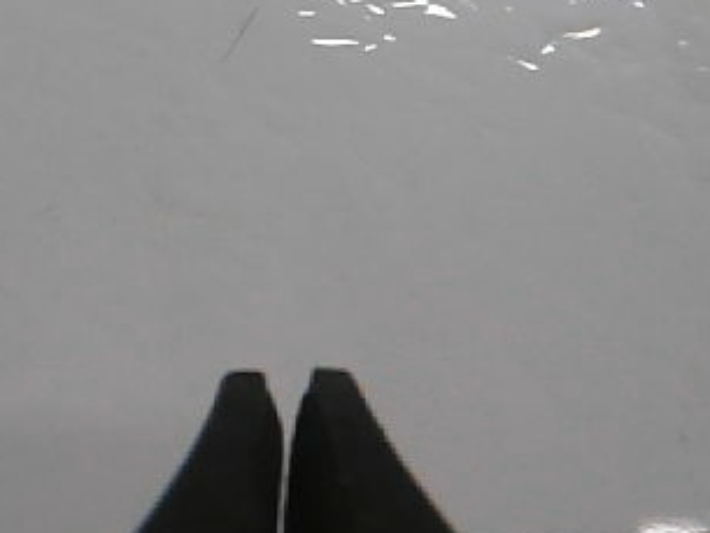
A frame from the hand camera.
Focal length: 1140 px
Input: What's the z-distance of the point at (22, 492) from the camera (inches)?
Output: 10.6 inches
Input: How far back from the lens is the point at (455, 50) (inches)?
Output: 11.5 inches
Input: In this picture, how far from the camera is the point at (559, 482) (inches)?
Output: 10.8 inches
Input: What's the distance to the point at (282, 296) from the camera position (inches)?
Output: 11.0 inches
Input: Let me know whether the point at (210, 94) is farther from the camera than 20 inches.
Output: No
Input: Estimate the distance between the camera and the point at (476, 345). In inches, please.
Output: 11.0 inches
